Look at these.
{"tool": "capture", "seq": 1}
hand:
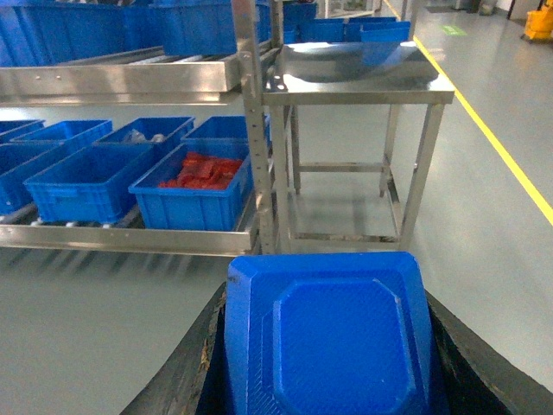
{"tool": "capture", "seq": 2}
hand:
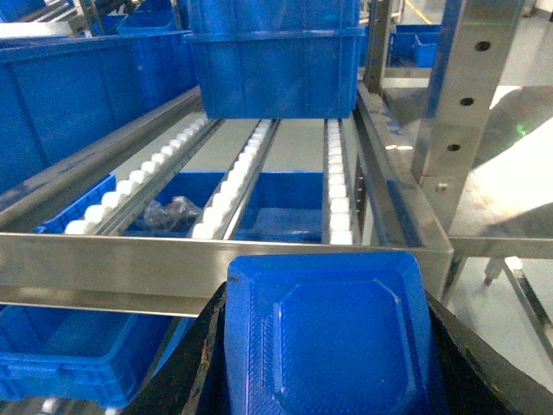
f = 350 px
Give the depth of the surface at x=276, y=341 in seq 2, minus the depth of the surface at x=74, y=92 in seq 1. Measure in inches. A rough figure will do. -33 inches
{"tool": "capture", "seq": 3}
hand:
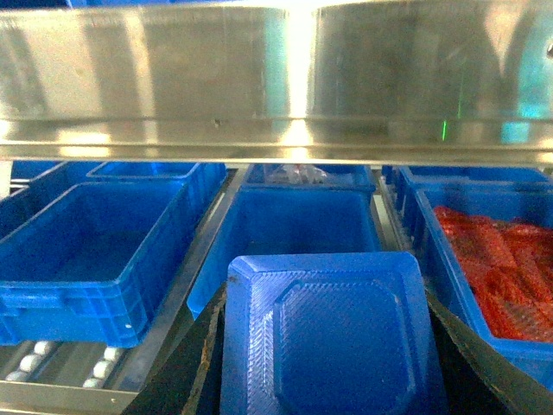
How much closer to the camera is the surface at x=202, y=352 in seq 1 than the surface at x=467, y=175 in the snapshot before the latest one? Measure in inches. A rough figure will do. 13 inches
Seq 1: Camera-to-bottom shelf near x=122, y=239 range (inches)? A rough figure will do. ~49 inches
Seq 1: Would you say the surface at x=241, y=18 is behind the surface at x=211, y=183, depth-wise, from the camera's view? no
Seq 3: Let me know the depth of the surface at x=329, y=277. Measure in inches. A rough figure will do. ~3 inches
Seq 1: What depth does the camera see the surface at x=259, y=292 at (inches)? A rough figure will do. ~3 inches
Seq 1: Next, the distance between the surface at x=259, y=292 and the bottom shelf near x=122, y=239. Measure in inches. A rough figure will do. ~51 inches
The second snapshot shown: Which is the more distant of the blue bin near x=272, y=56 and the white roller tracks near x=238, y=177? the blue bin
